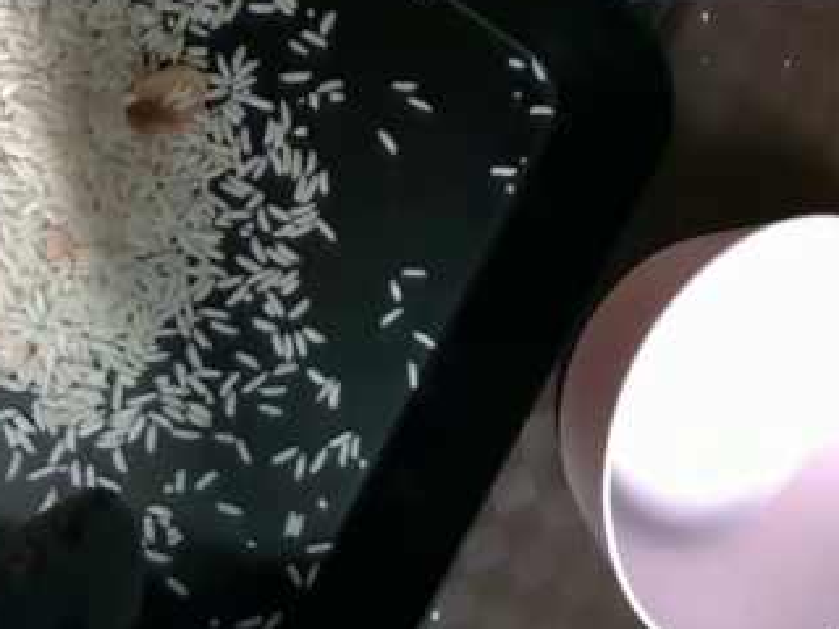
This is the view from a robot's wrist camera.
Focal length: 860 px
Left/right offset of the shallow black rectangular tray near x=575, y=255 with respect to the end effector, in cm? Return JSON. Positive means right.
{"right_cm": 1.5}
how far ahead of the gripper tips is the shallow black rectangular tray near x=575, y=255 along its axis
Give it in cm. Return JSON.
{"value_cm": 11.4}
